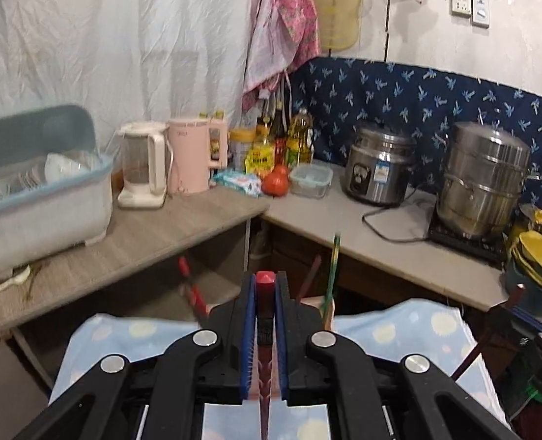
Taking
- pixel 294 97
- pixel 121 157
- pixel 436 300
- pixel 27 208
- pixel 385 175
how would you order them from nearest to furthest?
pixel 27 208 → pixel 436 300 → pixel 121 157 → pixel 385 175 → pixel 294 97

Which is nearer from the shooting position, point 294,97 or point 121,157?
point 121,157

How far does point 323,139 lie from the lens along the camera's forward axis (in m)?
1.453

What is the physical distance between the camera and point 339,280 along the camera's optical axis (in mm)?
962

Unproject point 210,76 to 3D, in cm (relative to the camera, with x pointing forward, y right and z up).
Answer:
(106.5, -23.4, 55.6)

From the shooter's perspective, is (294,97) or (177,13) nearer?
(177,13)

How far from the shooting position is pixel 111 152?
2.778ft

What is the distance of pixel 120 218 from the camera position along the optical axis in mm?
755

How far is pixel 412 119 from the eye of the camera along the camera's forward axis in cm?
110.2

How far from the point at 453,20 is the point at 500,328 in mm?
1331

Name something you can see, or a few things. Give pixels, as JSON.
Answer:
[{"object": "red chopstick", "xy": [265, 373]}, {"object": "pink holder", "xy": [335, 309]}]

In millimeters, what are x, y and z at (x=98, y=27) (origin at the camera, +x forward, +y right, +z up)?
(612, -482, 527)

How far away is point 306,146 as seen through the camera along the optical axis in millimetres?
1236

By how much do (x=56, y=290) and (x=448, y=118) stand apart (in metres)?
1.359

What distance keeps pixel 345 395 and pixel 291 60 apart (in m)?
1.416

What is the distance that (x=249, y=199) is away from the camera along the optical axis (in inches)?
37.47

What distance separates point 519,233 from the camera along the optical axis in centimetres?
72.0

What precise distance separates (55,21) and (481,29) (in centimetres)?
151.4
